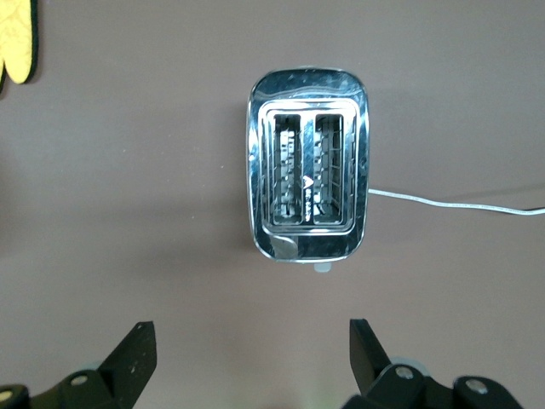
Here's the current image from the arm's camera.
Query: What is the toaster at (308, 166)'s position relative to the fingertips, in the tool frame? No need to be exact.
Result: Right 6 centimetres; up 8 centimetres; forward 26 centimetres.
